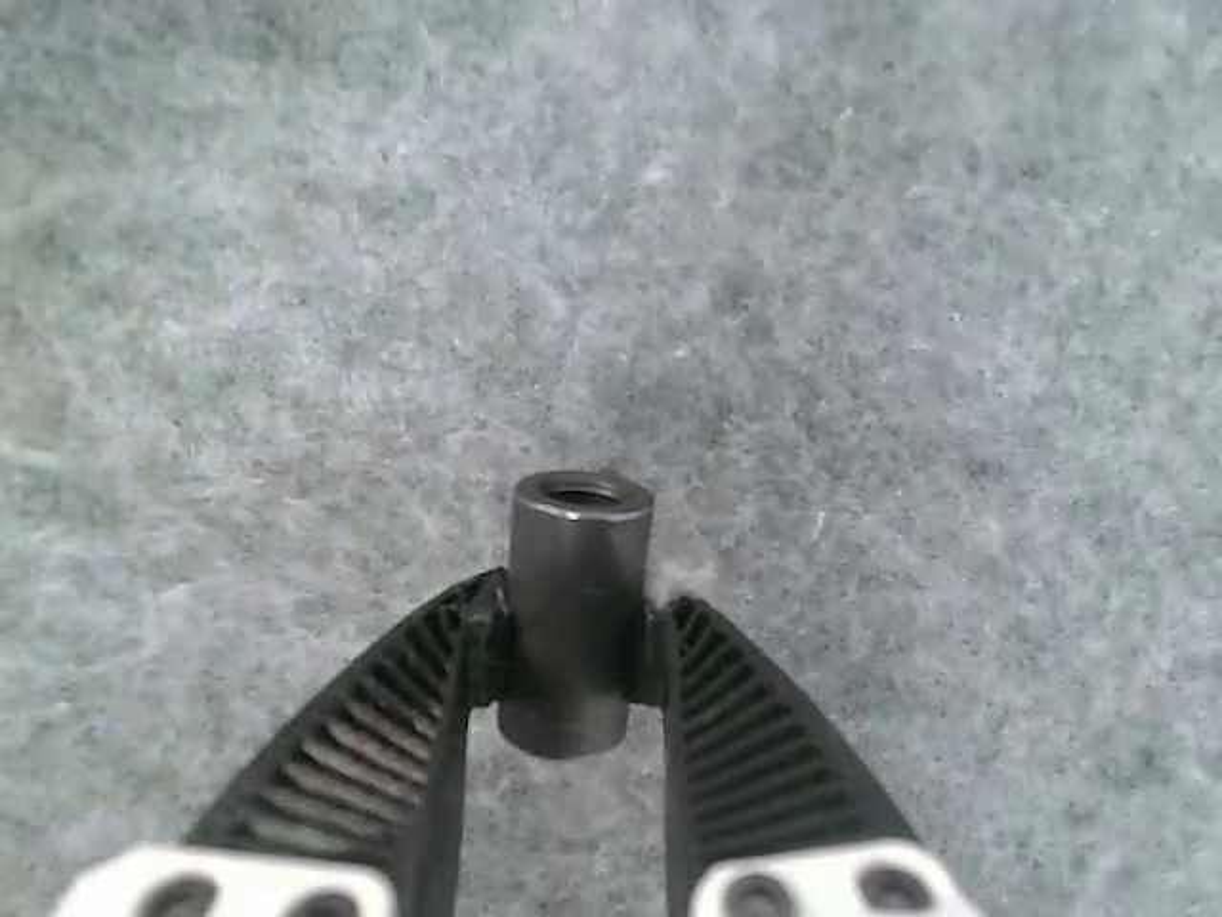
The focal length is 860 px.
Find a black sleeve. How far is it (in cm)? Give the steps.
Location: (577, 562)
Edges: (567, 758), (583, 470)
Size in pixels = √((583 - 567)² + (758 - 470)²) = 288 px
True size ≈ 4.2 cm
Distance = focal length · true size / size in pixels = 860 · 4.2 / 288 = 12.5 cm
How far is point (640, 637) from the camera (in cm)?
12.5
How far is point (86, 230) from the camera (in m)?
0.136
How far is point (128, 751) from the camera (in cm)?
13.5
